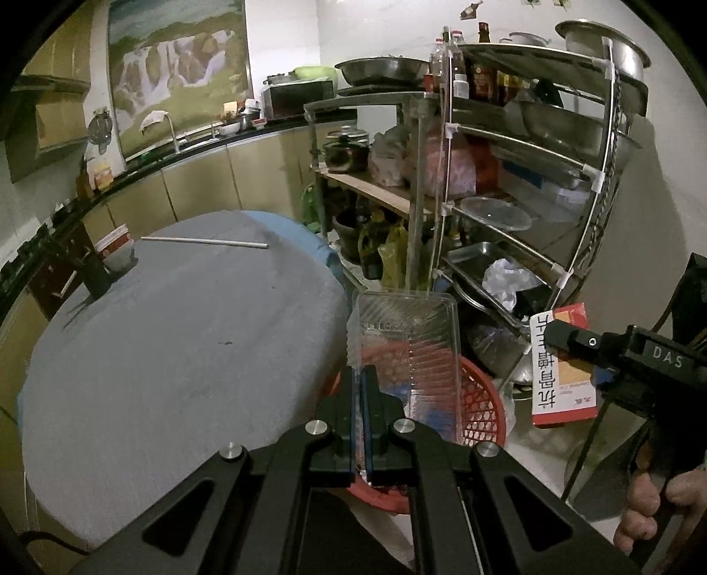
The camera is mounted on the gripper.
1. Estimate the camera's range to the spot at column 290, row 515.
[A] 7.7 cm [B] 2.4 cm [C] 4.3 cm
C
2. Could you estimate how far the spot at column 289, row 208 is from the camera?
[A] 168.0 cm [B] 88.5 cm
A
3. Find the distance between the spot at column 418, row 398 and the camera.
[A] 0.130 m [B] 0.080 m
A
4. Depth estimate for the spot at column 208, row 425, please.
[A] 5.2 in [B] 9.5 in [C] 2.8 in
B
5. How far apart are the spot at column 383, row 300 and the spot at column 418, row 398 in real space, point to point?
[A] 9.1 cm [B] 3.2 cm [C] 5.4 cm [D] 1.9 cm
C
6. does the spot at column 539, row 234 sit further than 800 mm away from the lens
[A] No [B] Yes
A
